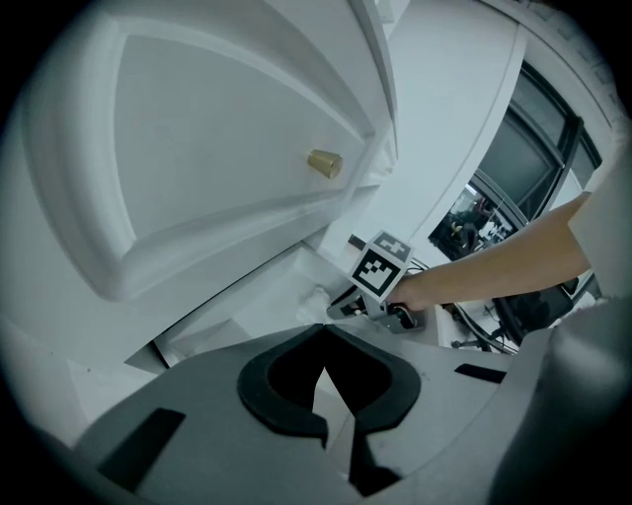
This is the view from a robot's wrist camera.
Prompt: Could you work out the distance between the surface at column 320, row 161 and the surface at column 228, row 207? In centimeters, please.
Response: 7

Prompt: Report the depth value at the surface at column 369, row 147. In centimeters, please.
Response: 20

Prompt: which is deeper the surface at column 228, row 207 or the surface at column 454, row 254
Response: surface at column 454, row 254

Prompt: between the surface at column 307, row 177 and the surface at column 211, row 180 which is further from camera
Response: surface at column 307, row 177

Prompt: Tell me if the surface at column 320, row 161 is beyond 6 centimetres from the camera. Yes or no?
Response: yes

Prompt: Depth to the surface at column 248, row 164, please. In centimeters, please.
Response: 7

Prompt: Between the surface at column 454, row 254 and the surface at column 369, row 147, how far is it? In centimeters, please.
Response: 124

